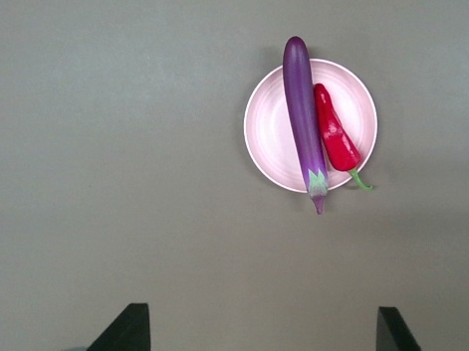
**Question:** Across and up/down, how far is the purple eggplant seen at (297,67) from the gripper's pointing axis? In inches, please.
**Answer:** 0.9 in to the right, then 7.4 in up

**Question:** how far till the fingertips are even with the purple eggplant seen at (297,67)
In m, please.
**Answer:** around 0.375 m

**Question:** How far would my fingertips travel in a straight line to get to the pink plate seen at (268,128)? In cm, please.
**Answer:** around 44.8 cm

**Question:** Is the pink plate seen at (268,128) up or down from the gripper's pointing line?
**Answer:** up

